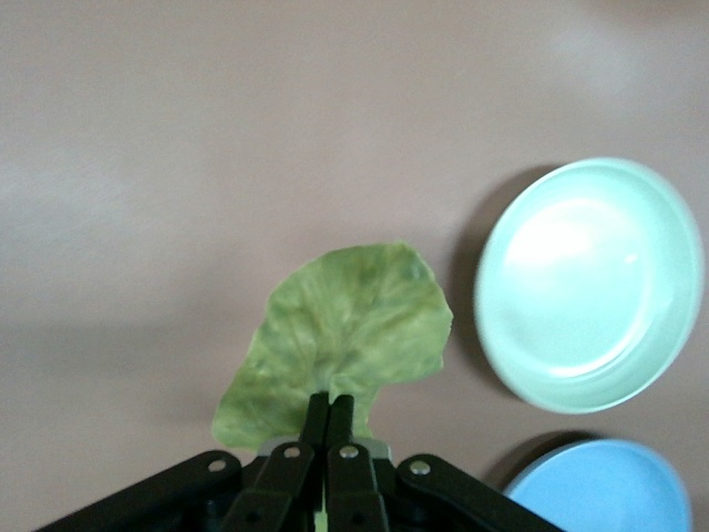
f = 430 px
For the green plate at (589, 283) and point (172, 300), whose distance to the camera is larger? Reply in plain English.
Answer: Farther: the green plate at (589, 283)
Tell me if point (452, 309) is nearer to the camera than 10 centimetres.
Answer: no
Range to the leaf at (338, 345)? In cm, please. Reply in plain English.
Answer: 16.0 centimetres.
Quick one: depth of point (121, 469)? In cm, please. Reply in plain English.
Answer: I'd estimate 30.3 centimetres.
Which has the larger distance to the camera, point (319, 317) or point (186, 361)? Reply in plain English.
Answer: Point (186, 361) is farther.
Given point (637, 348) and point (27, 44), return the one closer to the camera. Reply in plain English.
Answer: Point (27, 44), it seems.
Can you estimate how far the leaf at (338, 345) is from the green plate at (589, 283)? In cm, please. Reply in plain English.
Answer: My estimate is 28.0 centimetres.
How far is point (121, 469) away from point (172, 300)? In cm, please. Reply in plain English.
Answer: The distance is about 12.7 centimetres.
